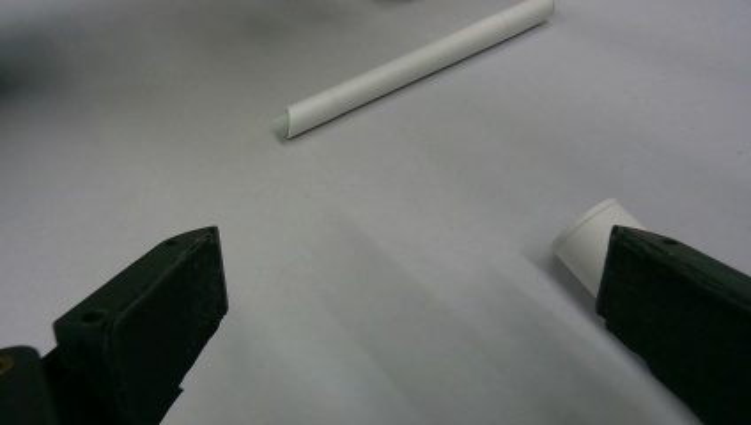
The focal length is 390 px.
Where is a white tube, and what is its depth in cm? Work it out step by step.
Location: (417, 68)
Edges: (408, 53), (420, 79)
Apparent size = √((420 − 408)² + (79 − 53)²) = 29 px
Actual size ≈ 1.3 cm
Depth = focal length × actual size / apparent size = 390 × 1.3 / 29 = 17.5 cm
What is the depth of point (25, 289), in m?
0.151
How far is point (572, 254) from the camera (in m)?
0.116
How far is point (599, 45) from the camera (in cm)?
18.0
